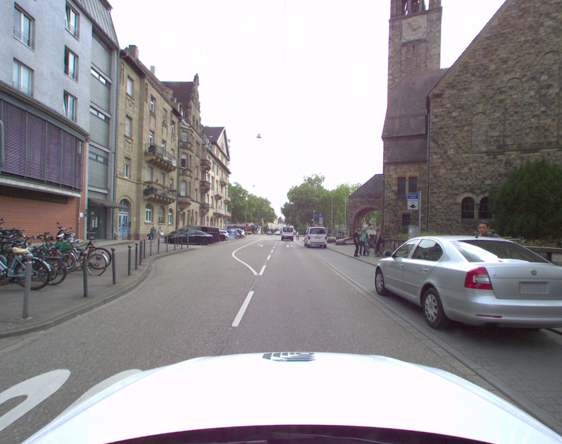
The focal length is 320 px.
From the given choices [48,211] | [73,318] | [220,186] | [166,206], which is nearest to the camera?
[73,318]

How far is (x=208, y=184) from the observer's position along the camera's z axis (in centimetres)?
5422

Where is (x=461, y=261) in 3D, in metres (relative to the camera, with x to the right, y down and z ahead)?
(2.59, 0.56, 4.51)

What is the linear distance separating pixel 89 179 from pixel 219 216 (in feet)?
141

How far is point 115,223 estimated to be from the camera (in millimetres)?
26375

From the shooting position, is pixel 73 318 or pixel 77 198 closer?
pixel 73 318

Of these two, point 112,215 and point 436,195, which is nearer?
point 436,195

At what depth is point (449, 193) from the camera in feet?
68.3

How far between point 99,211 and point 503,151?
28.9 metres

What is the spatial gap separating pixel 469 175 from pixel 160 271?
63.4 feet

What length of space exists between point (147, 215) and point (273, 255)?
1832 cm

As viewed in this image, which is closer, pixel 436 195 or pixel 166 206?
pixel 436 195

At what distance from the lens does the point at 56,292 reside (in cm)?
687

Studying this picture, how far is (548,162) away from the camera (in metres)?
17.8

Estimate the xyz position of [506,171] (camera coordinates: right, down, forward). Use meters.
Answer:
(13.91, -3.07, 19.57)

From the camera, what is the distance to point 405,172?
24.3 metres

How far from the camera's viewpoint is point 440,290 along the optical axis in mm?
4717

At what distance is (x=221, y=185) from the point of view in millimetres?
71929

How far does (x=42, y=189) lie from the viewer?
17.2 m

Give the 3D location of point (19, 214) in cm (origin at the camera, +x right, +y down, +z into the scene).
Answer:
(-1367, -36, 1676)

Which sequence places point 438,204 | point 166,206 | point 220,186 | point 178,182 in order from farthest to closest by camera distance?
1. point 220,186
2. point 178,182
3. point 166,206
4. point 438,204

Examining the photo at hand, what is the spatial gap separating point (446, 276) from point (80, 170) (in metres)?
23.0

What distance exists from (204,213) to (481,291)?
53.4m
